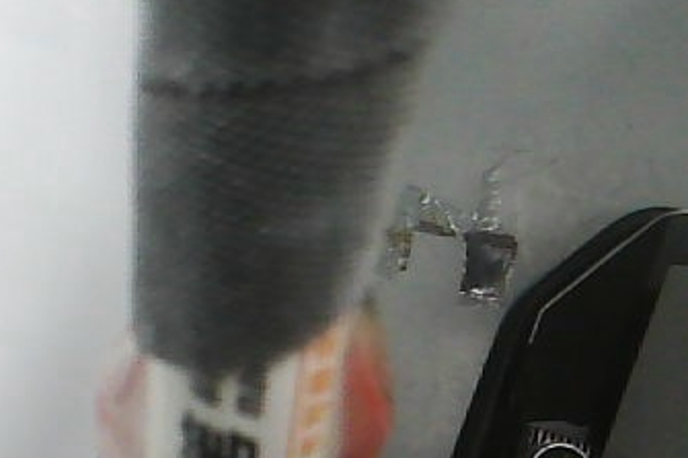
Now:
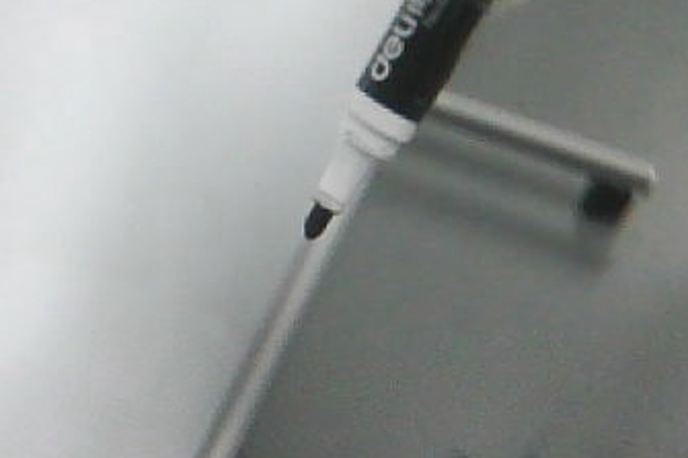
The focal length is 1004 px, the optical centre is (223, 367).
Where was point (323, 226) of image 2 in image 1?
moved
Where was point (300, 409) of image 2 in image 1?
hidden
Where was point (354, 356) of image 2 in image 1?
hidden
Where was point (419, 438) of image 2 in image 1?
hidden
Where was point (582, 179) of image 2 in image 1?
out of view
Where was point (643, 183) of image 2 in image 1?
out of view
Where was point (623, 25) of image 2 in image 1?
out of view
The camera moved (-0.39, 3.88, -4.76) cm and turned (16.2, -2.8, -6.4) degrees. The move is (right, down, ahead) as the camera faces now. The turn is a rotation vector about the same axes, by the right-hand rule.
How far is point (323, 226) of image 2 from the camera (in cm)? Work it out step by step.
In image 1: it moved, so can't triangulate
Depth by eye ≈ 20.4 cm
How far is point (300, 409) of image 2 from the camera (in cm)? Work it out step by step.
In image 1: hidden, so can't triangulate
Depth by eye ≈ 114.9 cm
